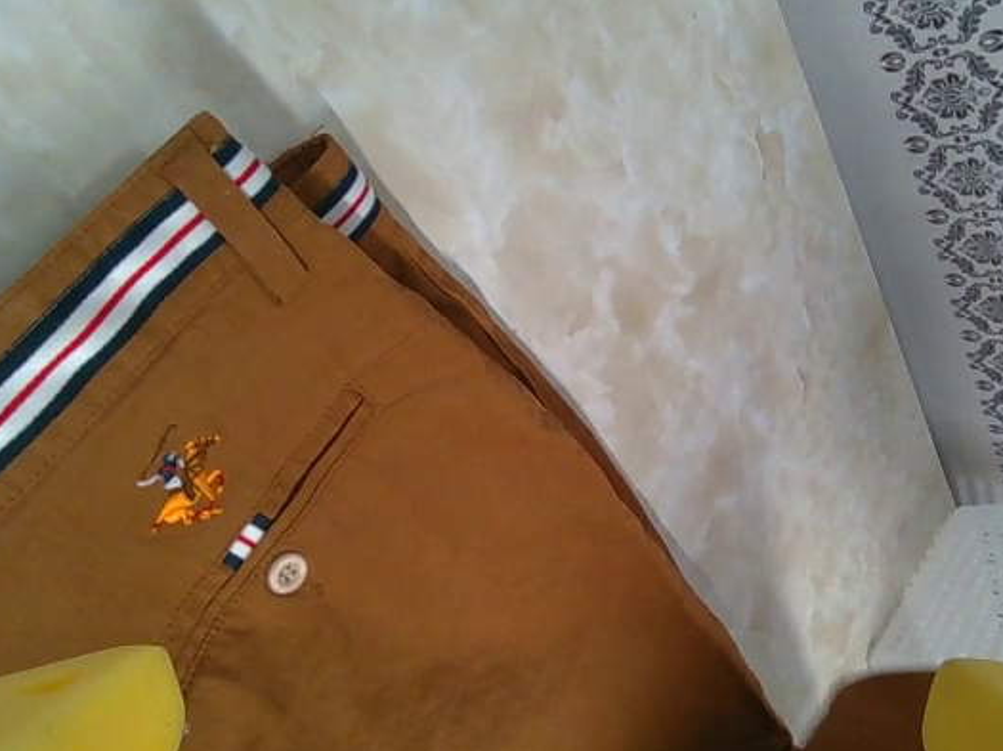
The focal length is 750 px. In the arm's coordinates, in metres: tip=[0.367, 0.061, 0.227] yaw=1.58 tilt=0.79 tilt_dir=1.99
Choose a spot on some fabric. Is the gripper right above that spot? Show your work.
Fabric: at (220, 388)
Spot straight below the gripper: (157, 460)
Error right in the image ≈ 0.019 m
Error up in the image ≈ 0.020 m
Image right, in the arm's axes = (cos(yaw), sin(yaw)) = (cos(1.58), sin(1.58)) = (-0.009, 1.000)
Image up, in the arm's axes = (-sin(yaw), cos(yaw)) = (-1.000, -0.009)
Move = error right × image right + error up × image up = 0.019 × (-0.009, 1.000) + 0.020 × (-1.000, -0.009) = (-0.020, 0.019) m
Goal = tip + move = (0.367, 0.061) + (-0.020, 0.019) = (0.347, 0.080) m
Distance to move = √((-0.020)² + 0.019²) = 0.028 m
Lined up (within 0.02 m)? 0.028 ≥ 0.02, so no
